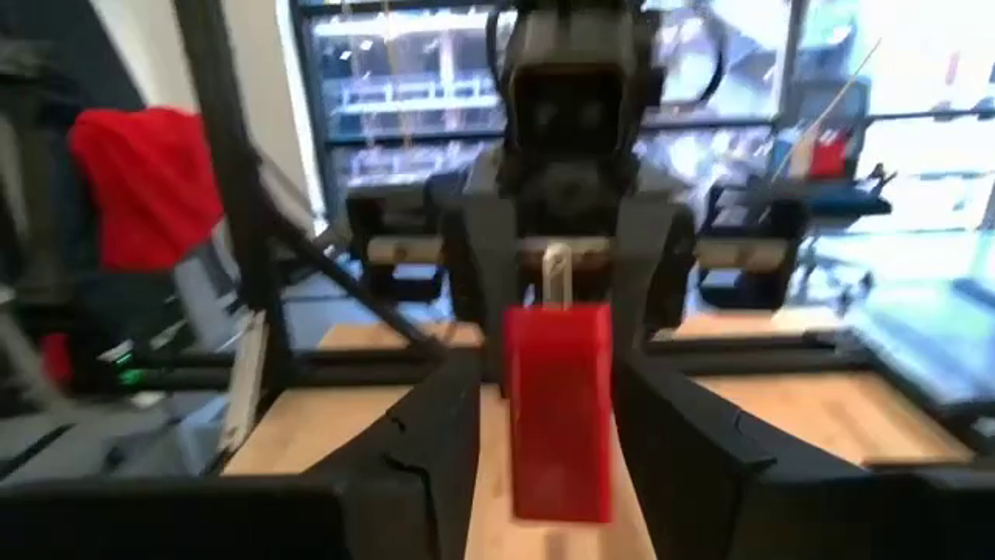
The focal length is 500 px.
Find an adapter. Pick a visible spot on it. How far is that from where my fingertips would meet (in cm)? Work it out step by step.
Where the fingertips would meet: at (556, 365), depth ≈ 10.9 cm
Adapter: at (558, 408), depth ≈ 12.5 cm
Ahead = object depth - fingertip depth = 12.5 - 10.9 = 1.6 cm
Right of the fingertips ≈ 0.2 cm
Down from the fingertips ≈ 1.4 cm
Total distance = √(ahead² + right² + down²) = √(1.6² + 0.2² + 1.4²) = 2.1 cm
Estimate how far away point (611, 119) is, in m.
0.200
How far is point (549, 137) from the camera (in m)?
0.208
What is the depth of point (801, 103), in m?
3.181
